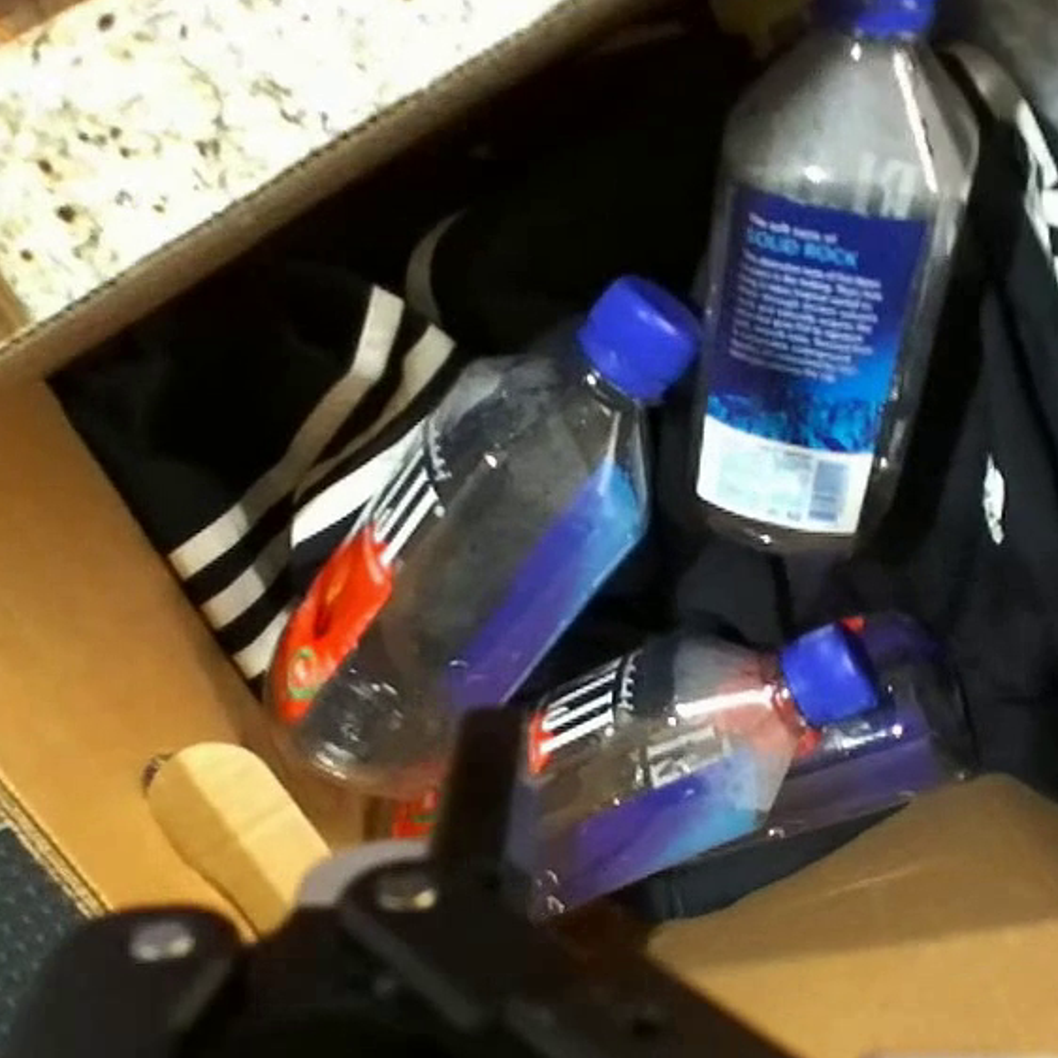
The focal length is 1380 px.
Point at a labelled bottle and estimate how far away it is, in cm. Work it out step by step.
Location: (718, 746)
Opposite edges: (695, 637), (758, 840)
Size in pixels = √((758 - 695)² + (840 - 637)²) = 213 px
Real size ≈ 7.3 cm
Distance from the camera = focal length · real size / size in pixels = 1380 · 7.3 / 213 = 47.3 cm
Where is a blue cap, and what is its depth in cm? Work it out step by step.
Location: (642, 322)
Opposite edges: (593, 307), (688, 370)
Size in pixels = √((688 - 593)² + (370 - 307)²) = 114 px
Real size ≈ 3.1 cm
Distance from the camera = focal length · real size / size in pixels = 1380 · 3.1 / 114 = 37.5 cm
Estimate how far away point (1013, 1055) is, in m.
0.443
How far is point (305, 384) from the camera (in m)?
0.429
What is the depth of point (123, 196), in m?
0.514
